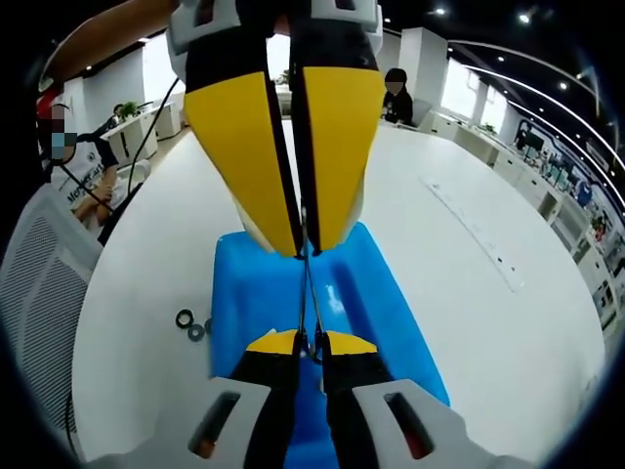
Prompt: What's the camera depth reading for point (445, 132)?
A: 68.1 cm B: 125.3 cm C: 230.7 cm
Response: C

Prompt: farther from camera: point (368, 177) than point (187, 362)?
A: Yes B: No
Response: A

Prompt: What's the distance to point (448, 274) from the camera position?
A: 11.7 cm B: 20.4 cm C: 6.7 cm
Response: B

Prompt: distance camera point (312, 312)
A: 16.5 cm B: 3.5 cm C: 7.6 cm
Response: A

Prompt: From the camera's point of view, how much farther is point (259, 254) than point (220, 338)?
A: 3.8 cm B: 2.2 cm C: 6.6 cm
Response: C

Prompt: Determine the distance from point (445, 132) to point (368, 177).
A: 145.2 cm B: 1378.4 cm C: 307.4 cm D: 650.9 cm
Response: C

